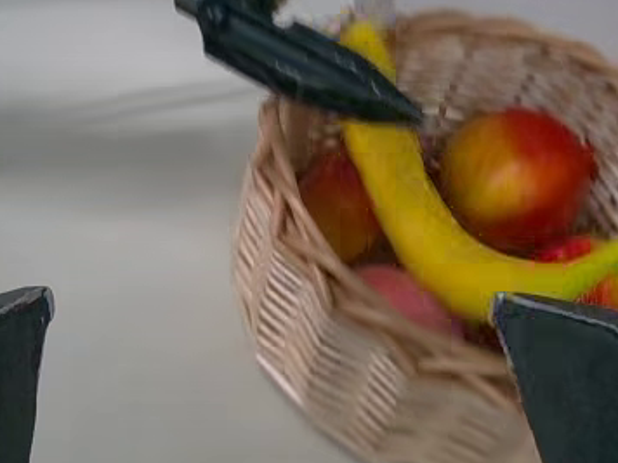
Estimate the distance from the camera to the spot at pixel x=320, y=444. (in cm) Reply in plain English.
The spot at pixel x=320, y=444 has a depth from the camera of 29.9 centimeters.

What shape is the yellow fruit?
It is long and curved.

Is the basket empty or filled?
filled with fruit

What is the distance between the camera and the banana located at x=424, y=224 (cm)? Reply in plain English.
The camera sees the banana located at x=424, y=224 at a depth of 28.5 centimeters.

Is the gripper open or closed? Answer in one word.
open

